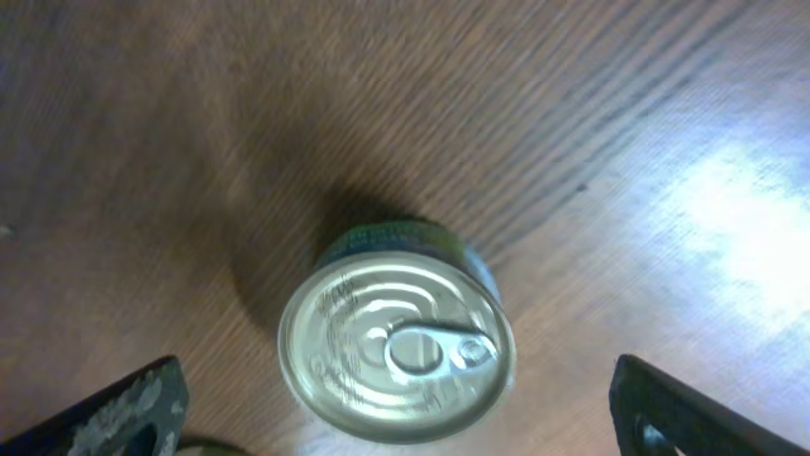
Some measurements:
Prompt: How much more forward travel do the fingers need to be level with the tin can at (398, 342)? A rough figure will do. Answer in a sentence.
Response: In the pointing direction, the distance still to close between the jaws and the tin can at (398, 342) is 33 mm.

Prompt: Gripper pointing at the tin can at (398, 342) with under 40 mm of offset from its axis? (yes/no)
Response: Yes.

